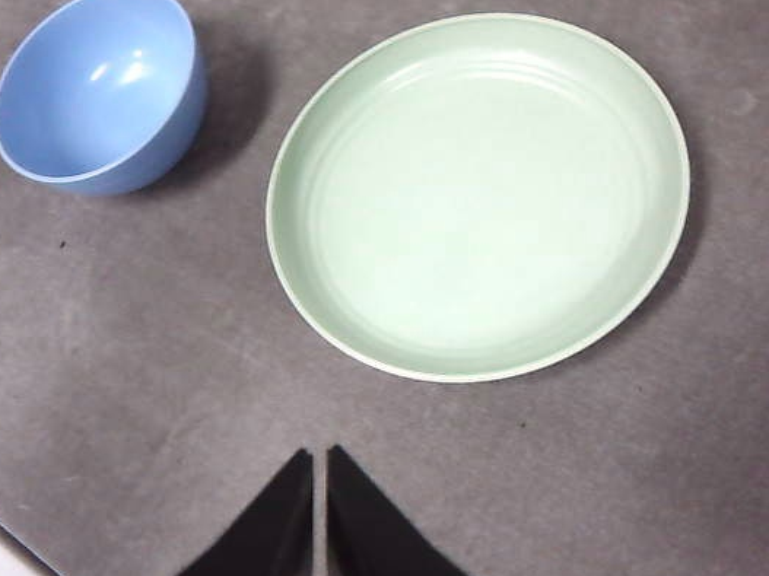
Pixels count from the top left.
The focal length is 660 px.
Q: Is the green plate's width bigger than 14 inches?
1) Yes
2) No
A: 2
Q: Depth to the green plate, please.
1) 8 inches
2) 4 inches
3) 13 inches
A: 3
Q: camera to the blue bowl distance pls
1) 17 inches
2) 28 inches
A: 1
